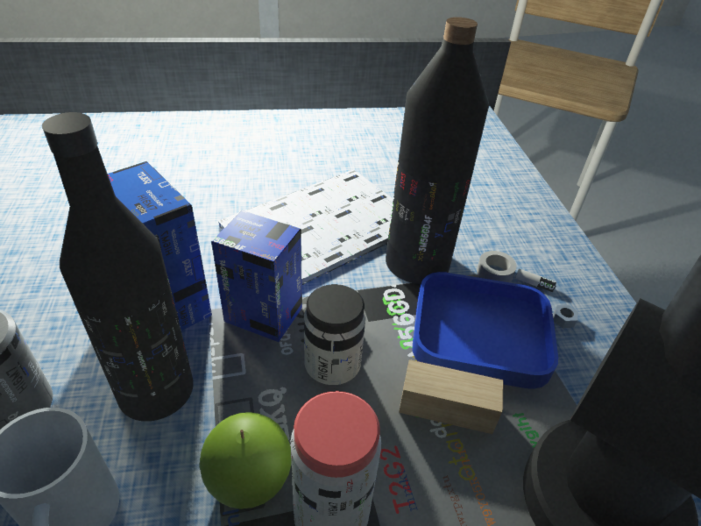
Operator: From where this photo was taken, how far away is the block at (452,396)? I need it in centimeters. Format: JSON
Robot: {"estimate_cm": 51.3}
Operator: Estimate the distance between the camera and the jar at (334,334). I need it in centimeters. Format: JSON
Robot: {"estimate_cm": 50.9}
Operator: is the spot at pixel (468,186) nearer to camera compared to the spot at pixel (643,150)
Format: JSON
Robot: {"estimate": true}
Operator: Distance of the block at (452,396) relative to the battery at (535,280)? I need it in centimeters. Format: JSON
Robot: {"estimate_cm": 24.8}
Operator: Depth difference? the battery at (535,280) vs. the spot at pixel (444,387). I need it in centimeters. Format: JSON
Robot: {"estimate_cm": 16.6}
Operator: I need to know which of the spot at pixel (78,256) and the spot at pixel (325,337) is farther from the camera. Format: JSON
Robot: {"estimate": "spot at pixel (325,337)"}
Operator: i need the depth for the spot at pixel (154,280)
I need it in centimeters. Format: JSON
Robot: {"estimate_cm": 42.6}
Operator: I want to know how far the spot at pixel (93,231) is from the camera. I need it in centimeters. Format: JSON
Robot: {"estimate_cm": 38.3}
